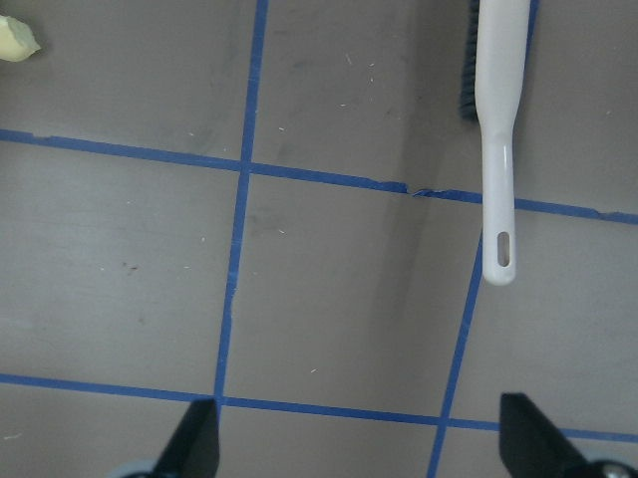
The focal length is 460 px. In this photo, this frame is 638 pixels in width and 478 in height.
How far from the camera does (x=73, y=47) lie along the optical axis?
1.302ft

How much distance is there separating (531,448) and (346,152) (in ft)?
1.10

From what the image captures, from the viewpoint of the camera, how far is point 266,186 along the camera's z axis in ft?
1.41

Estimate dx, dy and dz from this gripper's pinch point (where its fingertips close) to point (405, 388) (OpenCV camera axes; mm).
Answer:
(76, 97, 320)

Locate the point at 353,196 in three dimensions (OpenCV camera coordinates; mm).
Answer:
(31, -41, 435)

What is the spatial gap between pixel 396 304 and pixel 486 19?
0.861 feet

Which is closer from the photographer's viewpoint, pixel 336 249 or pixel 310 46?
pixel 310 46

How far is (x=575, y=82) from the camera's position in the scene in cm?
42.2

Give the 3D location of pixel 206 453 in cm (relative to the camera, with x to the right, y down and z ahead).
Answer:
(-3.2, 6.1, 13.2)

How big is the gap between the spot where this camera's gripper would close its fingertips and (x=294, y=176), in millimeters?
295

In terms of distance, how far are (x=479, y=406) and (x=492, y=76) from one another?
33.3 cm

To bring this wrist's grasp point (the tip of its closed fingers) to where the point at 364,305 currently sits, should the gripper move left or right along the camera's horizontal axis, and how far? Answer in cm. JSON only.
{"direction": "right", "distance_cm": 3.1}

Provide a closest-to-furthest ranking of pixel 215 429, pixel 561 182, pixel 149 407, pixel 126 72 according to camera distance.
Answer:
pixel 215 429, pixel 126 72, pixel 561 182, pixel 149 407

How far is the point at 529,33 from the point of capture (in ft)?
1.35

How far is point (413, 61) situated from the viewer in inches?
16.25

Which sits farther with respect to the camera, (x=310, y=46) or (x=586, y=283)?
(x=586, y=283)

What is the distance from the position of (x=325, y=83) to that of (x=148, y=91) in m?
0.16

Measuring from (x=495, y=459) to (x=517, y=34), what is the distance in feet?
1.41

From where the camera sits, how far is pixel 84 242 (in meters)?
0.43

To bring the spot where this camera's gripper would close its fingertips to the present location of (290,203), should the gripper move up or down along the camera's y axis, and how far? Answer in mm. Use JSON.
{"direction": "up", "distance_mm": 92}

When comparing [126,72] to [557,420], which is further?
[557,420]

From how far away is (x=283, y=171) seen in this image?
16.83 inches

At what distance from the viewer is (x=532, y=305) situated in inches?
18.41

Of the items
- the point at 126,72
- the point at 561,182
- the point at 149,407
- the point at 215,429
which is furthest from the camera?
the point at 149,407

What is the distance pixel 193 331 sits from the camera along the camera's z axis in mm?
456

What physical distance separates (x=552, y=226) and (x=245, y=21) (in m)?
0.34

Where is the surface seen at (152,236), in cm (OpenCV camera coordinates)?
(-15.8, -0.4, 43.4)
